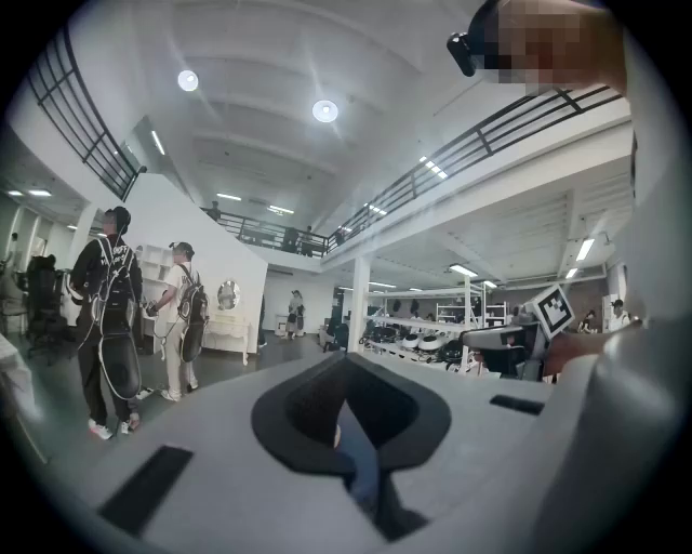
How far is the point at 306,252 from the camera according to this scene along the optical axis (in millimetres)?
5501

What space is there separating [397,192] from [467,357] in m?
2.927

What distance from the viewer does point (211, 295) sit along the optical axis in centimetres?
259.4

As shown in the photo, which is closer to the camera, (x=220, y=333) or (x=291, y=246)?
(x=220, y=333)

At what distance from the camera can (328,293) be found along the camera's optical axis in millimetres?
6229

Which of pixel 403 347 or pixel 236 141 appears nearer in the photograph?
pixel 403 347

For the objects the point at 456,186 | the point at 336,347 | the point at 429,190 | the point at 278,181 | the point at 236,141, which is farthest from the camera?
the point at 278,181

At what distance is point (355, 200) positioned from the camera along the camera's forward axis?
6.295m

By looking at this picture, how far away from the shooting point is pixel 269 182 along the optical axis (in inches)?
220.00

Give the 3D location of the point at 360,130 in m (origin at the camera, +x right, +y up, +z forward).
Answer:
(0.412, 3.995, 3.662)

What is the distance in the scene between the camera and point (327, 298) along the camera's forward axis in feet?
20.312

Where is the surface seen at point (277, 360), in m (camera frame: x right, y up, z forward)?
(-1.428, -1.820, 3.024)

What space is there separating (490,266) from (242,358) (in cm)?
618.2

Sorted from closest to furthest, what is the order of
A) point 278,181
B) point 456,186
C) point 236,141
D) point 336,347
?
point 456,186, point 336,347, point 236,141, point 278,181

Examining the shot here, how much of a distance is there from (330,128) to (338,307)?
5.701 meters

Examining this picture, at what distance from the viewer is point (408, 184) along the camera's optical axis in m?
2.597

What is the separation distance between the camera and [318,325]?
5.929 m

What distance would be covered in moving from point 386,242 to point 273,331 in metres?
4.873

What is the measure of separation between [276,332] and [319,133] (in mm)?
6465

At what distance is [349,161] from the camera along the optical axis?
15.505 ft

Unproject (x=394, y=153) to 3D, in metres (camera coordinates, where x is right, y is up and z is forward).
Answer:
(1.480, 3.703, 4.221)

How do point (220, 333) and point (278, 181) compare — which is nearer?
point (220, 333)

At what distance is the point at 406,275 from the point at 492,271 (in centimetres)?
252.7
